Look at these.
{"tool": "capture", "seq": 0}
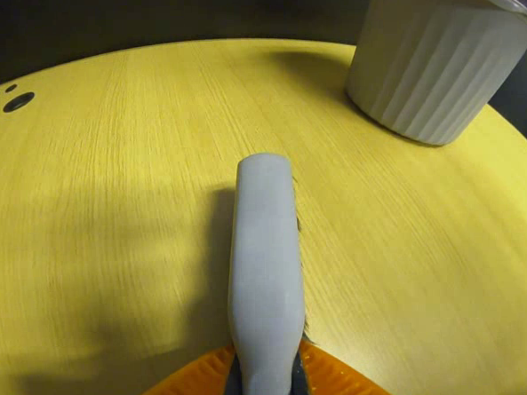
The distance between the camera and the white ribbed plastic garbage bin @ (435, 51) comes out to 19.1 cm.
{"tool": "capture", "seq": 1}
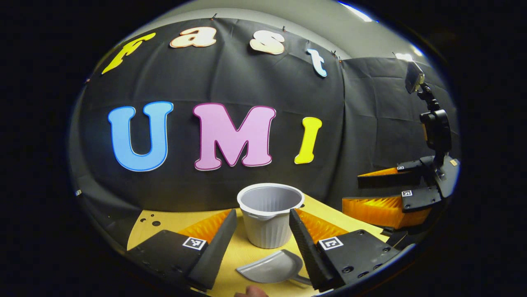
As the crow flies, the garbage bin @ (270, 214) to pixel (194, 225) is 24.8 cm.
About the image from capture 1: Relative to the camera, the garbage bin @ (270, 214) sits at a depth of 30.0 cm.
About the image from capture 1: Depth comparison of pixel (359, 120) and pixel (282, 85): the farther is pixel (359, 120).
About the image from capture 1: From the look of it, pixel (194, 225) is 9.1 cm from the camera.
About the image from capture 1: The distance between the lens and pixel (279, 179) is 69.5 cm.
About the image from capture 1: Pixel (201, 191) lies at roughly 51.9 cm from the camera.
